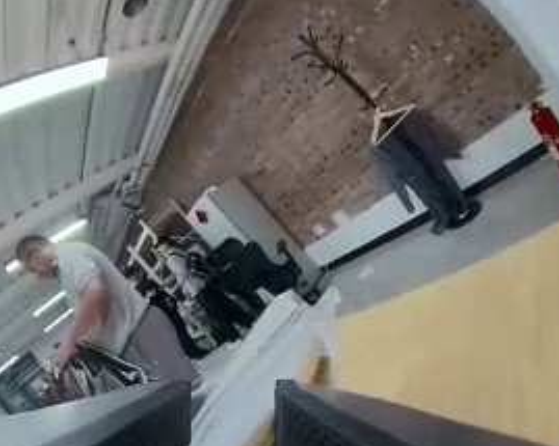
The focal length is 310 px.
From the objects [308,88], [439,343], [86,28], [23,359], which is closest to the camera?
[439,343]

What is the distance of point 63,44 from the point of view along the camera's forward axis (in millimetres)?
1817

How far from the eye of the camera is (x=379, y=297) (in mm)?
2232

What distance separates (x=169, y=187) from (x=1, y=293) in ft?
9.93

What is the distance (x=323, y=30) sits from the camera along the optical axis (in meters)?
2.26

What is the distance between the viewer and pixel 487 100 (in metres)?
1.97

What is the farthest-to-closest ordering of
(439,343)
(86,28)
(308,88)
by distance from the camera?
(308,88) → (86,28) → (439,343)

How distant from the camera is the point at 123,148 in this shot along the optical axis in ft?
12.70

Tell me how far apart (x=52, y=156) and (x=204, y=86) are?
1783mm

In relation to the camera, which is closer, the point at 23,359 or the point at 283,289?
the point at 283,289

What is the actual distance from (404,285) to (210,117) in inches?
98.70

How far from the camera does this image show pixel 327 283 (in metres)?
3.25

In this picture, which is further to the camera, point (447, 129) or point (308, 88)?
point (308, 88)

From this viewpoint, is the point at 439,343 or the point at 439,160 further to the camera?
the point at 439,160

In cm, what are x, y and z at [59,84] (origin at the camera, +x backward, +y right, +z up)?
(-166.7, -142.0, 94.5)

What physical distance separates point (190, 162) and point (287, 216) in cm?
142.6

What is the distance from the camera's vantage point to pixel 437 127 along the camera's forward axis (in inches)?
88.48

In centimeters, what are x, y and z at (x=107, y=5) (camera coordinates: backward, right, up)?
(-186.1, -123.0, 166.5)

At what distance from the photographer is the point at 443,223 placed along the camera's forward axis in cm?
226.3

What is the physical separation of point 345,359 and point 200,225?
2.96 metres

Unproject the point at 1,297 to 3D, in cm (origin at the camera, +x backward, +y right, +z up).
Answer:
(-343.1, -400.9, -109.8)

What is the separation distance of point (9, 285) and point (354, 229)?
15.774ft

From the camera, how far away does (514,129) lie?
6.404 feet
